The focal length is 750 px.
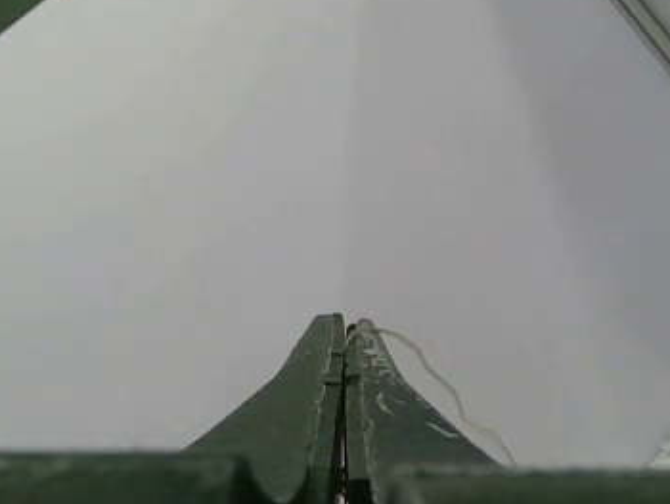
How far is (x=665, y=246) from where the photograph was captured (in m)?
1.030

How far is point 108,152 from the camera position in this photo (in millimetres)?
782

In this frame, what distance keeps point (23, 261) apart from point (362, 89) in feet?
1.386

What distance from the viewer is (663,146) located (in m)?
1.043

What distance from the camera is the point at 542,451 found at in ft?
2.952

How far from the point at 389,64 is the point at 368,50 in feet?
0.101

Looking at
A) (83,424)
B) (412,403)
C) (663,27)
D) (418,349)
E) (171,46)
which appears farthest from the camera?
(663,27)

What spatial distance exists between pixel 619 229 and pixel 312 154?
0.444 metres

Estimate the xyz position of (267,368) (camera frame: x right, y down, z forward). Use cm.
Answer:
(-7.4, 12.7, 82.2)

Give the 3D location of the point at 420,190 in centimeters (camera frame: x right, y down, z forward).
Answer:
(10.3, -7.5, 90.3)

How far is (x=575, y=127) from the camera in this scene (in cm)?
99.1

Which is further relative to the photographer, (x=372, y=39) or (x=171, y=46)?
(x=372, y=39)

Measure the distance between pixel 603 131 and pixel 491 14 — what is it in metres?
0.224

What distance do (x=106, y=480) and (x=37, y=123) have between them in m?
0.796

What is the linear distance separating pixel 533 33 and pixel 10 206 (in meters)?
0.676

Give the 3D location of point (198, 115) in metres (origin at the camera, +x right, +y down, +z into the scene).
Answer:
(-0.149, -0.149, 0.818)

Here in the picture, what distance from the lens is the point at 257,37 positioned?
2.778 feet

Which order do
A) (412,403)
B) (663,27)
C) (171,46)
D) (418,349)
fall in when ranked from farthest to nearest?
1. (663,27)
2. (418,349)
3. (171,46)
4. (412,403)

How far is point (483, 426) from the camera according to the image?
2.986 ft

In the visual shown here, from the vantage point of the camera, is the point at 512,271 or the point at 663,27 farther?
the point at 663,27

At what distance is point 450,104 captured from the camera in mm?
926

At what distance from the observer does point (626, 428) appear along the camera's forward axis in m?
0.986
